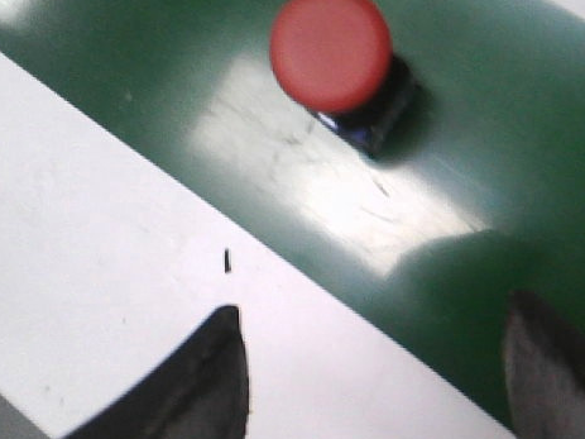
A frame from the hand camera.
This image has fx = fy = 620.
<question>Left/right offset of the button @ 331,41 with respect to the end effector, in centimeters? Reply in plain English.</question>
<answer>Centering the tool tip on the button @ 331,41 calls for a sideways translation of 1.2 centimeters to the left.</answer>
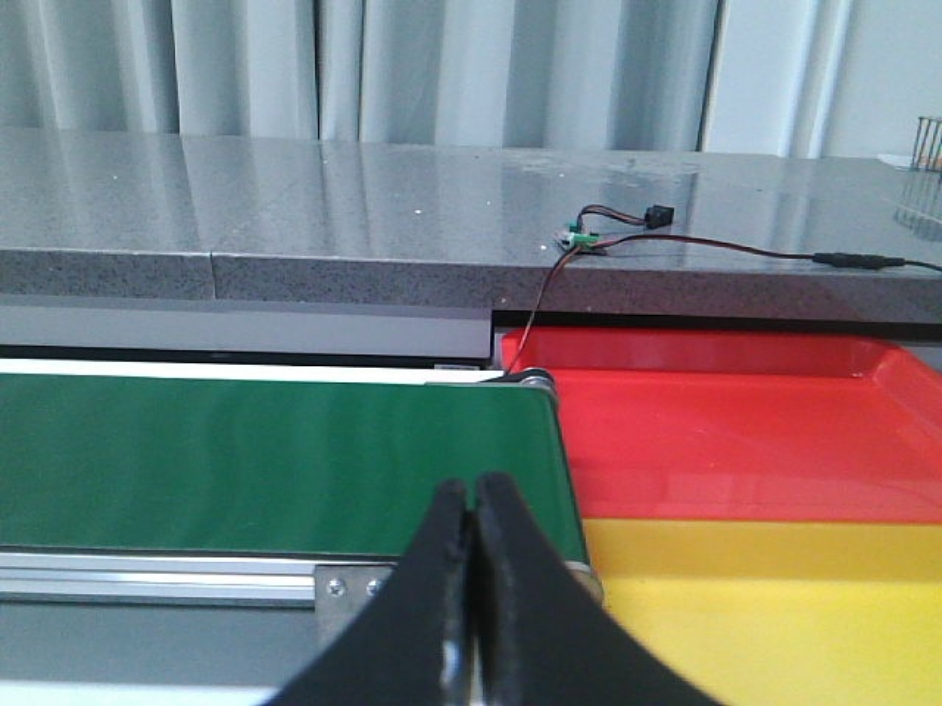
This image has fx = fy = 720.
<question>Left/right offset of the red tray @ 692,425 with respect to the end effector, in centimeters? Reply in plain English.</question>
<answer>Centering the tool tip on the red tray @ 692,425 calls for a sideways translation of 15.6 centimeters to the right.</answer>
